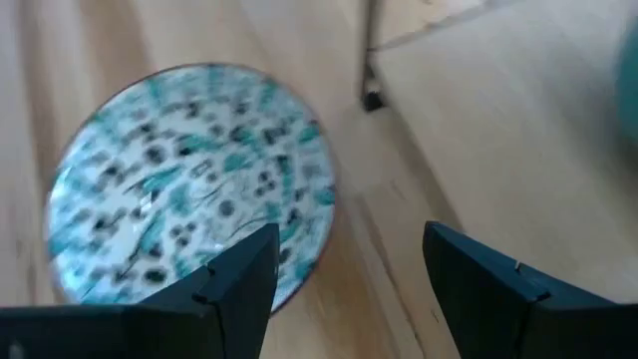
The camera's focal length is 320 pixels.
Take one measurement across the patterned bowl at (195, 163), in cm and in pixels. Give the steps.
True size ≈ 12.0 cm
Opposite edges: (55, 180), (333, 190)
Size in pixels = sqrt((333 - 55)^2 + (190 - 180)^2) = 278 px
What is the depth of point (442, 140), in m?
0.149
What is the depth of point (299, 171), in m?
0.162
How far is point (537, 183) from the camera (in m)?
0.141
